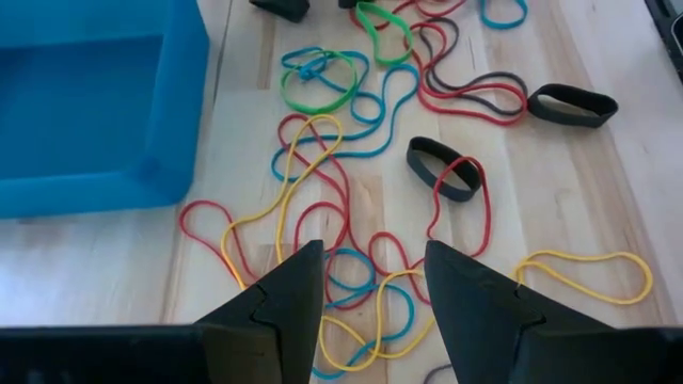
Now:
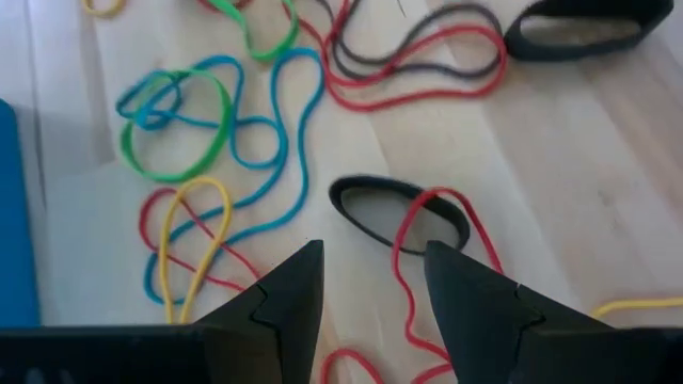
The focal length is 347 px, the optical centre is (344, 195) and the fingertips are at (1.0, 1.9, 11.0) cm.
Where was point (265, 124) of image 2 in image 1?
[374, 99]
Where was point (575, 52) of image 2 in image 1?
[564, 119]
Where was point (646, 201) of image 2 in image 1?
[578, 207]
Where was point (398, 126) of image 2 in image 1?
[453, 126]
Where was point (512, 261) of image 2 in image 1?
[496, 215]
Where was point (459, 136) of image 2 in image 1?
[486, 142]
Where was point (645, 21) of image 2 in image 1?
[601, 114]
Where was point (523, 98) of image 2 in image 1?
[528, 135]
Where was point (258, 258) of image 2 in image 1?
[349, 171]
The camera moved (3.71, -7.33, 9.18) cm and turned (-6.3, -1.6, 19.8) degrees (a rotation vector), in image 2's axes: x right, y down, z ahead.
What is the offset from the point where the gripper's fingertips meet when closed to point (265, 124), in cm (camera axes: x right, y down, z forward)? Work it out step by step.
Same point in image 1: (374, 99)
Lens distortion: small
With the camera's turn undone = (374, 99) rotated by (6.3, 1.6, -19.8) degrees = (343, 51)
Shift in x = 343 - 265 = 78 px
Pixels from centre = 343 - 344 = -1 px
Depth = (focal length * move right - pixels from centre * move ahead) / shift = (347 * 3.71 - (-1) * 9.18) / 78 = (1287.37 - (-9.18)) / 78 = 1296.55 / 78 = 16.6 cm
Right of the camera = (x - centre x) * depth / focal length = (265 - 344) * 16.6 / 347 = -3.8 cm
Down from the camera = (y - centre y) * depth / focal length = (124 - 195) * 16.6 / 347 = -3.4 cm
Offset = (right, down, depth) - fingertips = (-3.8, -3.4, 16.6) - (1.0, 1.9, 11.0) = (-4.8, -5.3, 5.6) cm
Between the fingers? no
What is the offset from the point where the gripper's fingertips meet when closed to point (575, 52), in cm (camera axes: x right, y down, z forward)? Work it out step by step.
Same point in image 1: (564, 119)
Lens distortion: small
With the camera's turn undone = (564, 119) rotated by (6.3, 1.6, -19.8) degrees = (539, 0)
Shift in y = 0 - 52 = -52 px
Pixels from centre = 0 - 195 = -195 px
Depth = (focal length * move down - pixels from centre * move ahead) / shift = (347 * (-7.33) - (-195) * 9.18) / (-52) = (-2543.51 - (-1790.1)) / (-52) = -753.41 / (-52) = 14.5 cm
Right of the camera = (x - centre x) * depth / focal length = (575 - 344) * 14.5 / 347 = 9.7 cm
Down from the camera = (y - centre y) * depth / focal length = (52 - 195) * 14.5 / 347 = -6.0 cm
Offset = (right, down, depth) - fingertips = (9.7, -6.0, 14.5) - (1.0, 1.9, 11.0) = (8.7, -7.9, 3.5) cm
Between the fingers? no
